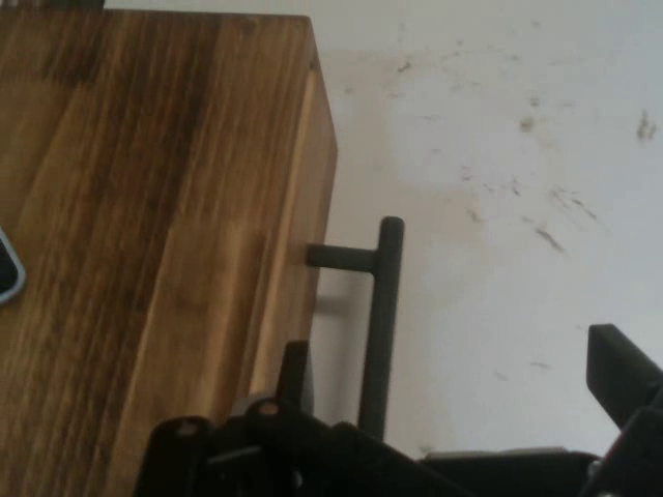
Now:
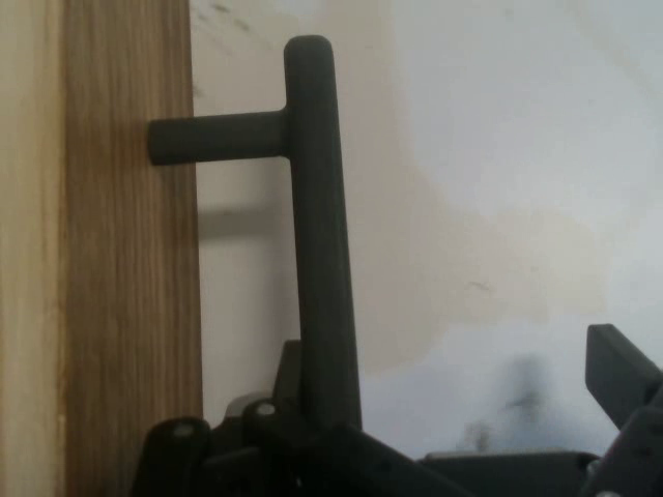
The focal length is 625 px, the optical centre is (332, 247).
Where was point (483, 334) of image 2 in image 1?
out of view
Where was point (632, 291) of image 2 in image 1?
out of view
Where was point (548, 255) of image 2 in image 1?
out of view
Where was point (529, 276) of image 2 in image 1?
out of view
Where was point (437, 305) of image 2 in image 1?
out of view
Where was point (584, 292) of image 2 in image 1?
out of view
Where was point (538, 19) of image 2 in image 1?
out of view
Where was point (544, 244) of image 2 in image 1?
out of view
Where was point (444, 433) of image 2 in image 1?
out of view
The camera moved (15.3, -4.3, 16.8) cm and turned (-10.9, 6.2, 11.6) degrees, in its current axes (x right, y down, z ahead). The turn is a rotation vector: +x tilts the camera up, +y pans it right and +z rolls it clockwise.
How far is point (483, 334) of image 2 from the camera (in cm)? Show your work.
In image 1: out of view, so can't triangulate
Depth ~ 23.3 cm
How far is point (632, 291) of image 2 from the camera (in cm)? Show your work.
In image 1: out of view, so can't triangulate
Depth ~ 23.4 cm
